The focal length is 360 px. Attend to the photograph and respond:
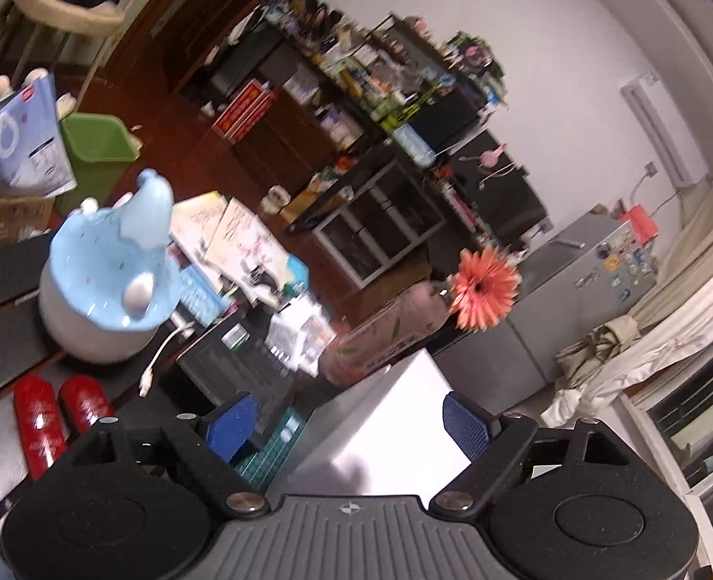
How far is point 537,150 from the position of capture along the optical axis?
180.0 cm

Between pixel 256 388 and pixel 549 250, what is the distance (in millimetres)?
1931

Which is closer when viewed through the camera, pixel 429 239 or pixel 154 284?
pixel 154 284

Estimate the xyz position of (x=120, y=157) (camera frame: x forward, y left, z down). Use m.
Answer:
(0.822, 0.682, -0.400)

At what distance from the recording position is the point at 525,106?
173.9cm

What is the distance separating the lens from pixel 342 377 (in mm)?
459

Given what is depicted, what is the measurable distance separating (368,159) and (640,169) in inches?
70.88

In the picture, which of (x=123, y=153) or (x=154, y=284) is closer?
(x=154, y=284)

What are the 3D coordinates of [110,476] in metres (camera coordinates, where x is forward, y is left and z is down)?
(0.056, 0.054, 0.040)

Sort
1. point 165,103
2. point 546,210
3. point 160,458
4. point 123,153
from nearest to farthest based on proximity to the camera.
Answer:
1. point 160,458
2. point 123,153
3. point 165,103
4. point 546,210

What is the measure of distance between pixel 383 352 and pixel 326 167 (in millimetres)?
1528

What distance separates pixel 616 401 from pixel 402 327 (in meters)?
1.460

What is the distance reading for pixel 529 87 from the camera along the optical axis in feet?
5.575

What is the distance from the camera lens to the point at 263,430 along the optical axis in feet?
0.893

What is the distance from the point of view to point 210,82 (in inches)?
79.10

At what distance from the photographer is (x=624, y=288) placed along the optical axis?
138.6 centimetres

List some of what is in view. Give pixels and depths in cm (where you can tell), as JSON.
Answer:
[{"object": "tall white box", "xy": [385, 425]}, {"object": "orange flower", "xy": [483, 291], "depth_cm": 39.8}, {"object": "blue-and-white whale-shaped jar", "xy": [108, 286], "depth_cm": 18.5}, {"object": "pink drink bottle", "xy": [385, 334], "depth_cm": 43.4}, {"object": "black carton", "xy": [242, 363], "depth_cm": 30.2}]

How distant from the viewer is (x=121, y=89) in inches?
52.54
